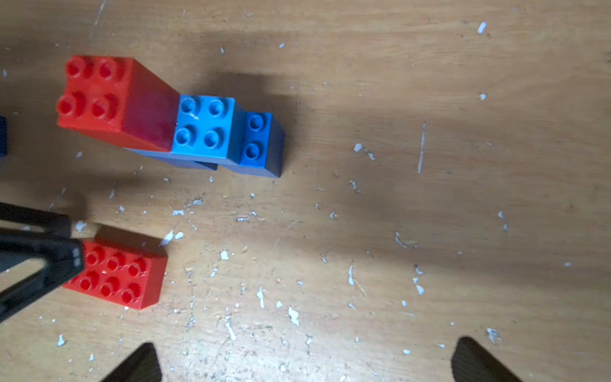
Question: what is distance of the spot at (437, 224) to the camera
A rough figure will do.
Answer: 19 centimeters

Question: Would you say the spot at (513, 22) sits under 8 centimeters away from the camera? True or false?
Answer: false

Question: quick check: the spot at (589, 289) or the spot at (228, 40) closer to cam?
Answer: the spot at (589, 289)

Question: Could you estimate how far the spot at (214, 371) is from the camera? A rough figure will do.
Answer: 20 centimeters

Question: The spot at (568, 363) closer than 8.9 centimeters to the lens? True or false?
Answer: false

